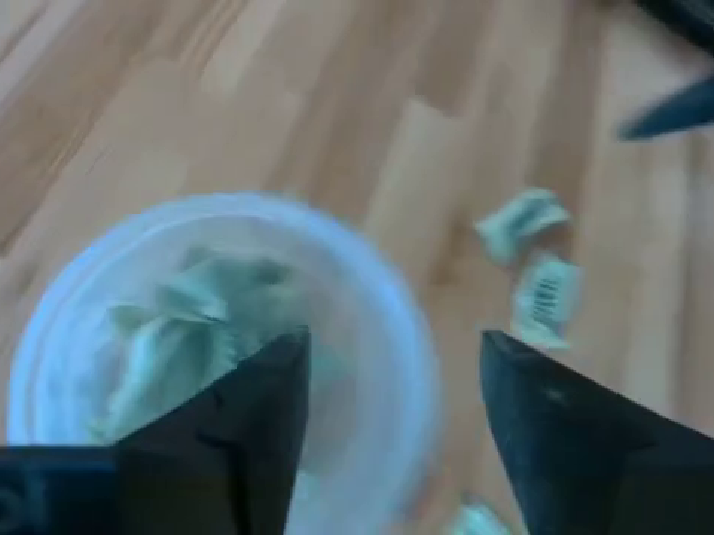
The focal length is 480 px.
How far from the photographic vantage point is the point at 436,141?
275 mm

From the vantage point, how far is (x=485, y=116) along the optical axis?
0.29 meters

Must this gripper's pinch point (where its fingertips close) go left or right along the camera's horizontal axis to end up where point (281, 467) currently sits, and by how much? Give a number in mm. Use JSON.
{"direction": "left", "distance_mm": 23}

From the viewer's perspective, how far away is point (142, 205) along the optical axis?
20.7 centimetres

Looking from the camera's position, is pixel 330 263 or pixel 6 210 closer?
pixel 330 263

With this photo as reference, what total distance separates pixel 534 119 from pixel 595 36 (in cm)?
11.2

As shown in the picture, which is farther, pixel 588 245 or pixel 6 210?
pixel 588 245

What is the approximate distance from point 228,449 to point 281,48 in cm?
24.2

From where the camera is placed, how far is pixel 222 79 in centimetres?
23.8

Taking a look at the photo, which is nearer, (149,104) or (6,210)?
(6,210)

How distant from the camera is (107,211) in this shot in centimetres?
20.2

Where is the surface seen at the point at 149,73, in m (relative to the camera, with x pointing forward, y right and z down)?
(0.225, -0.097, -0.091)

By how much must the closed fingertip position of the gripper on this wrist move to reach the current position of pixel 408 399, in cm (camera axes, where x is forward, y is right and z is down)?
(2.6, 0.4, 1.7)

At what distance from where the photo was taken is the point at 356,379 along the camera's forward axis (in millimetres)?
148

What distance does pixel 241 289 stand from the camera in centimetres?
13.5

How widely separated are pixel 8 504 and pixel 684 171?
0.43 meters

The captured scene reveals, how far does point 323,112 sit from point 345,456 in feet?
0.59

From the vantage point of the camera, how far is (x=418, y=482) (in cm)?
21.8

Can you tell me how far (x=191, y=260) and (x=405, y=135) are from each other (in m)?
0.17

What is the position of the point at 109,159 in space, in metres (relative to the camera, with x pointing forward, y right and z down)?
(0.207, -0.107, -0.046)

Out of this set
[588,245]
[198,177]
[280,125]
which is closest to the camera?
[198,177]

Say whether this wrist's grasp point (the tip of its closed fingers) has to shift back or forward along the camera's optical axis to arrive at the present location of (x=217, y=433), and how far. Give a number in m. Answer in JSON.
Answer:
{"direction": "back", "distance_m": 0.049}

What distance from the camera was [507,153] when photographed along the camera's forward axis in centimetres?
29.3

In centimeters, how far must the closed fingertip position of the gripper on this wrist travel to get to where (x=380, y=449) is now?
4.0

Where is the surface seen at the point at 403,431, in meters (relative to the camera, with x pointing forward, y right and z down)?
(0.132, 0.013, 0.045)

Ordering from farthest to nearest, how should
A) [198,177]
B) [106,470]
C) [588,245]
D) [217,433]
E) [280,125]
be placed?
[588,245] > [280,125] > [198,177] > [217,433] > [106,470]

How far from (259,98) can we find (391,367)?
0.16m
